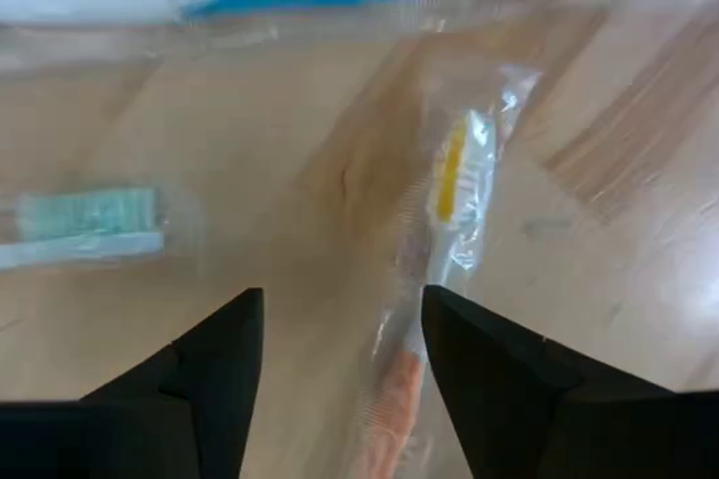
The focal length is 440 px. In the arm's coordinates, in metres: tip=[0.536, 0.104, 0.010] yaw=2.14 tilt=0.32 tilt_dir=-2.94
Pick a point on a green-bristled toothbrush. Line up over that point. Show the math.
Green-bristled toothbrush: at (45, 233)
Going straight down, the gripper lands at: (347, 302)
Error right in the image ≈ -0.074 m
Error up in the image ≈ 0.019 m
Image right, in the arm's axes = (cos(yaw), sin(yaw)) = (cos(2.14), sin(2.14)) = (-0.539, 0.842)
Image up, in the arm's axes = (-sin(yaw), cos(yaw)) = (-0.842, -0.539)
Move = error right × image right + error up × image up = -0.074 × (-0.539, 0.842) + 0.019 × (-0.842, -0.539) = (0.024, -0.073) m
New position = tip + move = (0.536, 0.104) + (0.024, -0.073) = (0.560, 0.031) m
Distance to move = √(0.024² + (-0.073)²) = 0.077 m
Lined up before moving (within 0.02 m)? 0.077 ≥ 0.02, so no
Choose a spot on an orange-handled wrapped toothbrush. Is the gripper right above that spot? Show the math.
Orange-handled wrapped toothbrush: at (446, 228)
Going straight down, the gripper lands at: (347, 302)
Error right in the image ≈ 0.027 m
Error up in the image ≈ 0.020 m
Image right, in the arm's axes = (cos(yaw), sin(yaw)) = (cos(2.14), sin(2.14)) = (-0.539, 0.842)
Image up, in the arm's axes = (-sin(yaw), cos(yaw)) = (-0.842, -0.539)
Move = error right × image right + error up × image up = 0.027 × (-0.539, 0.842) + 0.020 × (-0.842, -0.539) = (-0.031, 0.012) m
New position = tip + move = (0.536, 0.104) + (-0.031, 0.012) = (0.505, 0.116) m
Distance to move = √((-0.031)² + 0.012²) = 0.033 m
Lined up (within 0.02 m)? 0.033 ≥ 0.02, so no
